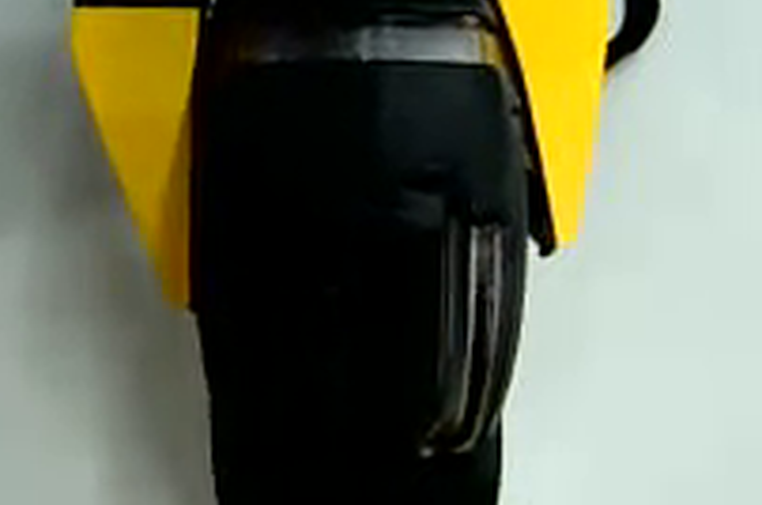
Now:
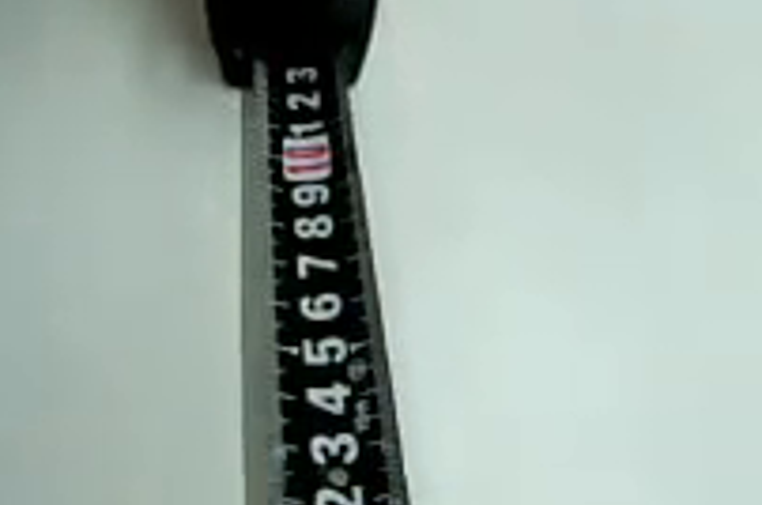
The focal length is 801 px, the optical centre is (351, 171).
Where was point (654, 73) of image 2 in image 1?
out of view
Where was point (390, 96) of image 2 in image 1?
out of view
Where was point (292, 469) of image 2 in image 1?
out of view
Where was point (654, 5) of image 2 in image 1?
out of view
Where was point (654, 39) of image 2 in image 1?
out of view
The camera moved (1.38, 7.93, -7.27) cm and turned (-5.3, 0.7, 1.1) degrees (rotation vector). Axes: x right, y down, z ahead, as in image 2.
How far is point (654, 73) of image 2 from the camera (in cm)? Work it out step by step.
In image 1: out of view, so can't triangulate
Depth ≈ 22.1 cm
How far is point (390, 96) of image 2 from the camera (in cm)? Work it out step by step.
In image 1: out of view, so can't triangulate
Depth ≈ 21.0 cm
